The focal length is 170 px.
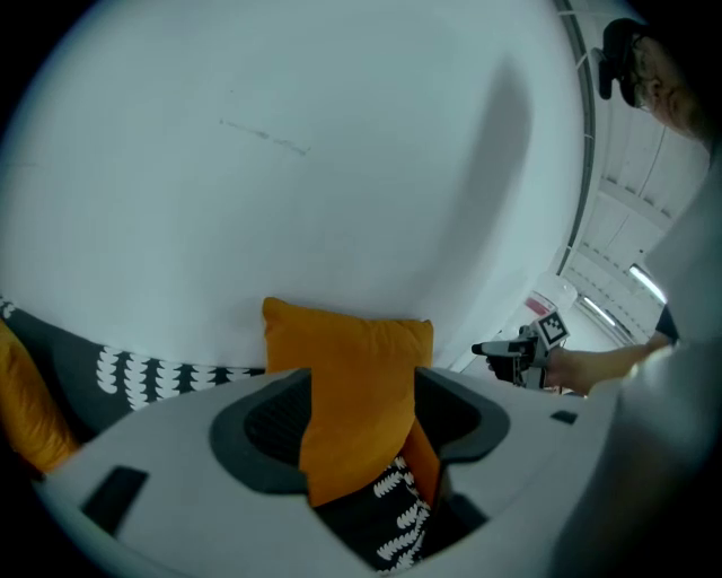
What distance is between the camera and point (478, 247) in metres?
0.396

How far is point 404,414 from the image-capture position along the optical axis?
1.023 ft

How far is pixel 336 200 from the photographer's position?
19.3 cm

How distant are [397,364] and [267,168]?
0.346 m

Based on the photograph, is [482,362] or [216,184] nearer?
[216,184]

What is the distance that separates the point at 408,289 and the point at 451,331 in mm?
441

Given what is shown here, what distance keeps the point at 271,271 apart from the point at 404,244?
0.209 meters

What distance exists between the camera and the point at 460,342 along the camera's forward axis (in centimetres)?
83.9

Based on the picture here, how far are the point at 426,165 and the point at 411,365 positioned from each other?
1.161 feet

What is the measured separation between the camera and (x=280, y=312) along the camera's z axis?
21.4 cm

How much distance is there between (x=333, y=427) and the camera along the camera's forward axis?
22.4 centimetres

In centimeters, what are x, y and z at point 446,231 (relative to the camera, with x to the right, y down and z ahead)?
(16.5, -10.9, 30.7)

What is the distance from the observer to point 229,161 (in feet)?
0.391

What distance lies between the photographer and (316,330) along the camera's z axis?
229mm

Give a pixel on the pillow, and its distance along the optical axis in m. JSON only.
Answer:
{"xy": [362, 371], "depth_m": 0.252}

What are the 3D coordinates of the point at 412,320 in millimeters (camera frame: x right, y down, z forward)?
(122, 80, 403)

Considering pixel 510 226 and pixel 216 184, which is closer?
pixel 216 184

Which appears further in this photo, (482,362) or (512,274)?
(482,362)
